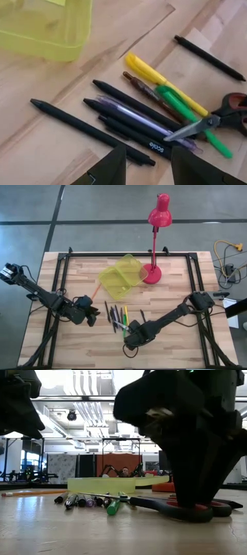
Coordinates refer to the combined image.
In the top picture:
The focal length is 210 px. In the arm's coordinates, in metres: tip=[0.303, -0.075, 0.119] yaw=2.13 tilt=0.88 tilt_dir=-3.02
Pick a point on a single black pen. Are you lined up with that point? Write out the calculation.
Single black pen: at (210, 59)
Where the gripper would land if lowered vertically: (86, 181)
Gap right in the picture ≈ 0.183 m
Gap up in the picture ≈ 0.199 m
Picture right, in the arm's axes = (cos(yaw), sin(yaw)) = (cos(2.13), sin(2.13)) = (-0.531, 0.848)
Picture up, in the arm's axes = (-sin(yaw), cos(yaw)) = (-0.848, -0.531)
Move = gap right * picture right + gap up * picture up = 0.183 * (-0.531, 0.848) + 0.199 * (-0.848, -0.531) = (-0.266, 0.050) m
New position = tip + move = (0.303, -0.075) + (-0.266, 0.050) = (0.037, -0.025) m
Distance to move = sqrt((-0.266)^2 + 0.050^2) = 0.271 m
Lined up (within 0.02 m)? 0.271 >= 0.02, so no
